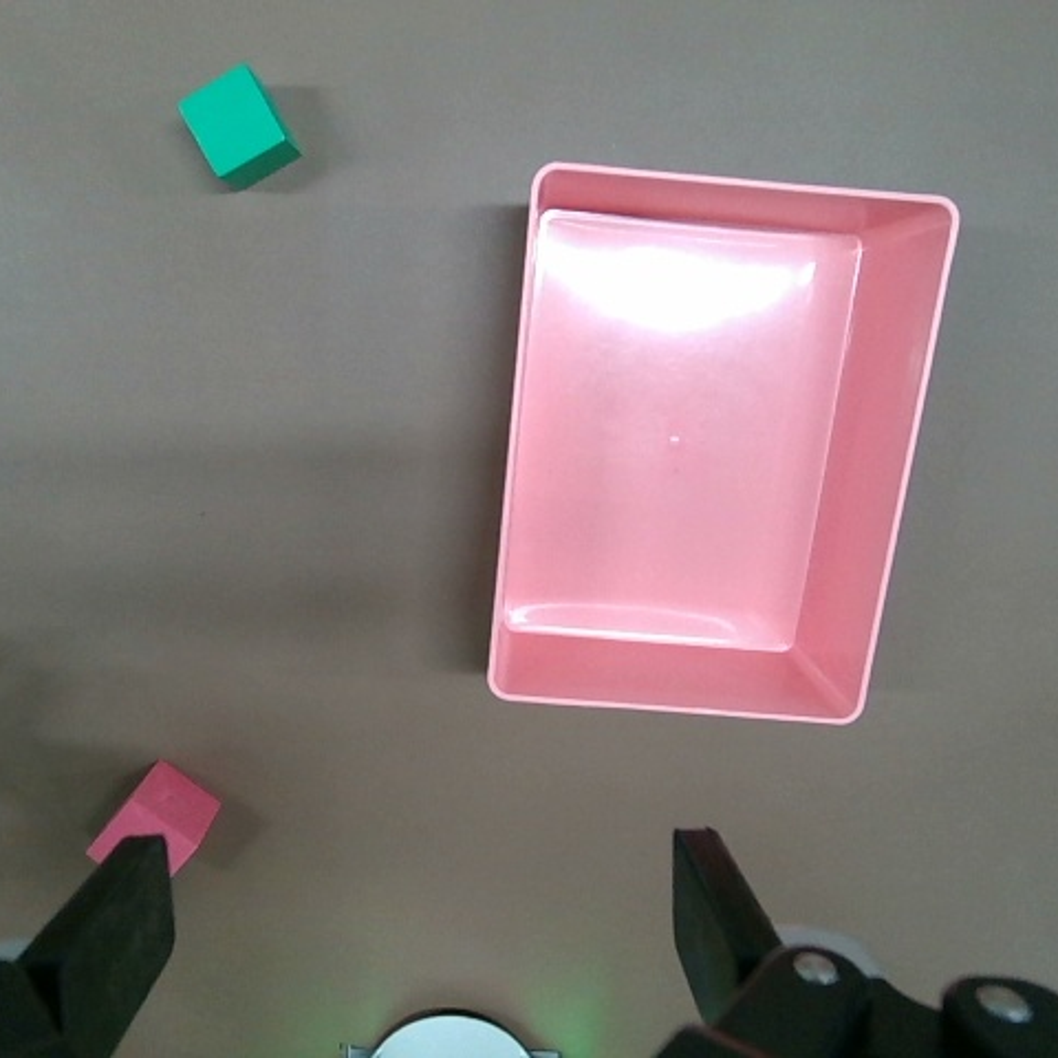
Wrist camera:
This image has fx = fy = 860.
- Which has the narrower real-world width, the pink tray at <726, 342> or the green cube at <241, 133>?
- the green cube
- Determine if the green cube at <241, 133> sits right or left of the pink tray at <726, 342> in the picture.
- left
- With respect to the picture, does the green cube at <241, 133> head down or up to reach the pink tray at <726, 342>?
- down
